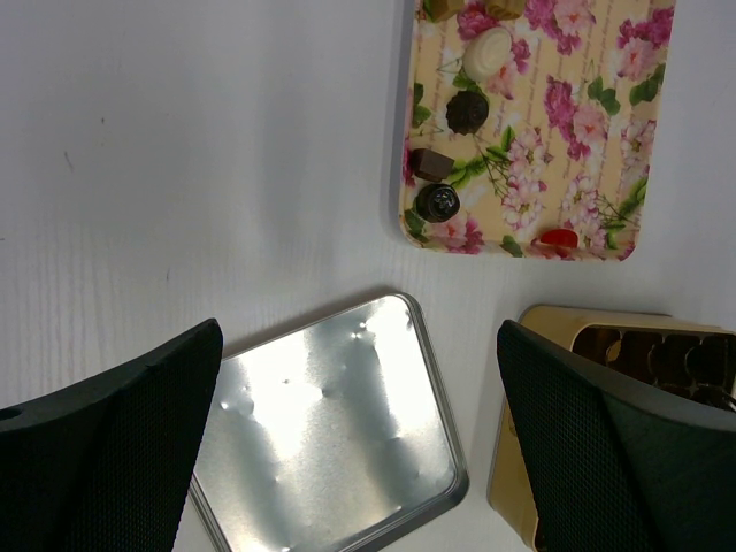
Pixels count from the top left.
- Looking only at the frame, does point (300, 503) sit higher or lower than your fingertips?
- Point (300, 503) is lower in the frame.
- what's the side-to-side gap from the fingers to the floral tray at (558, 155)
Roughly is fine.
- Roughly 150 mm to the right.
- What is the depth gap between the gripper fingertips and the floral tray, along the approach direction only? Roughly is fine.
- Roughly 209 mm ahead of the tips.
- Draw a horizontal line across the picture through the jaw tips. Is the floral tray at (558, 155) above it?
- Yes.
